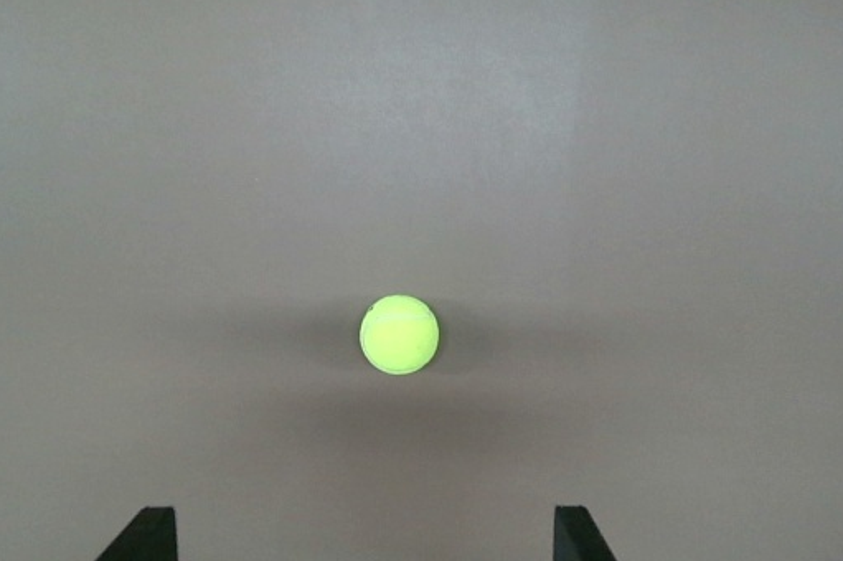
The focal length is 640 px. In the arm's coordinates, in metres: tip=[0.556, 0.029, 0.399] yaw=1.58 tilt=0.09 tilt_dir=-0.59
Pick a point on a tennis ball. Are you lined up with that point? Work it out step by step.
Tennis ball: pixel (400, 329)
Going straight down, the gripper lands at: (419, 274)
Offset right in the image ≈ -0.011 m
Offset up in the image ≈ -0.022 m
Image right, in the arm's axes = (cos(yaw), sin(yaw)) = (cos(1.58), sin(1.58)) = (-0.009, 1.000)
Image up, in the arm's axes = (-sin(yaw), cos(yaw)) = (-1.000, -0.009)
Move = offset right × image right + offset up × image up = -0.011 × (-0.009, 1.000) + (-0.022) × (-1.000, -0.009) = (0.022, -0.011) m
New position = tip + move = (0.556, 0.029) + (0.022, -0.011) = (0.578, 0.018) m
Length of the move = √(0.022² + (-0.011)²) = 0.025 m
Lined up (within 0.02 m)? 0.025 ≥ 0.02, so no
